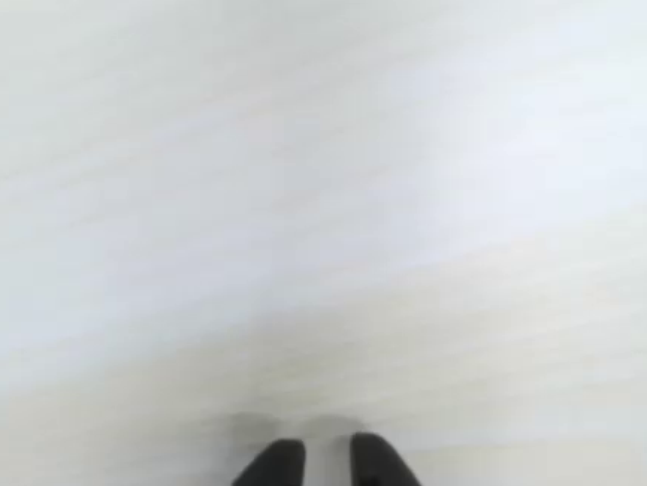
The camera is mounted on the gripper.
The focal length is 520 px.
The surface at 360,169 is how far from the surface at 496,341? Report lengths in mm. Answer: 49
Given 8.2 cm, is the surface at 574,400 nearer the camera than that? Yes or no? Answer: No
